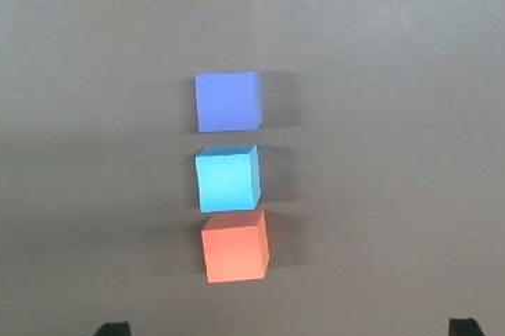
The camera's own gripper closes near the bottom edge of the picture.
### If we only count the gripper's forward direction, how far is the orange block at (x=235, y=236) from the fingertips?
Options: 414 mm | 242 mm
414 mm

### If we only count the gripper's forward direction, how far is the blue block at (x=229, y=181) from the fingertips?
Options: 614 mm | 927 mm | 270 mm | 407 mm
407 mm

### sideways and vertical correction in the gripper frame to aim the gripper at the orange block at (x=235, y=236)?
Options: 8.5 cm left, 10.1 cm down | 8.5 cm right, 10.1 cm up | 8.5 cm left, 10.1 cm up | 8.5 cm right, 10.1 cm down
8.5 cm left, 10.1 cm down

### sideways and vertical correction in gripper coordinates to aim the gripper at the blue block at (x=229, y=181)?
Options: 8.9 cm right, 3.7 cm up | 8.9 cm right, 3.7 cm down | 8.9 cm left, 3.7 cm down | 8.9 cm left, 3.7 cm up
8.9 cm left, 3.7 cm down

